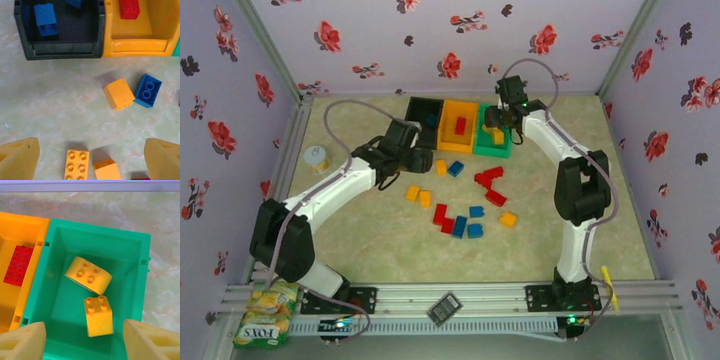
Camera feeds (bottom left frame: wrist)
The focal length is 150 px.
In the gripper's forward direction, the gap from the tips to the green bin @ (132, 293) measures 7 cm.
Projected onto the approach axis, the distance from the fingertips to the red lego @ (17, 264) comes to 14 cm.
To bring the tool in line with the green bin @ (132, 293), nudge it right.
Measured sideways from the fingers, the position of the red lego @ (17, 264) is 10 cm to the left.
